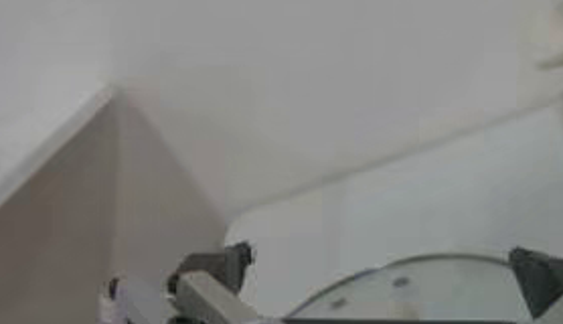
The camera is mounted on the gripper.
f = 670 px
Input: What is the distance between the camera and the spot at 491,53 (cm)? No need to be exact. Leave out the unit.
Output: 70
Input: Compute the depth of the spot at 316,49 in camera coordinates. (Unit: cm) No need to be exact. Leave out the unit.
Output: 73
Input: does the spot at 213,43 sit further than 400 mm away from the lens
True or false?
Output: True.
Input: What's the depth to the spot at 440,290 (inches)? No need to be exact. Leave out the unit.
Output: 21
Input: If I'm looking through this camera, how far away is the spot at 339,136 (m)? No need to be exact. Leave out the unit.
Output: 0.77
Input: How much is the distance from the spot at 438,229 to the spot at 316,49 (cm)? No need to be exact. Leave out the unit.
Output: 25
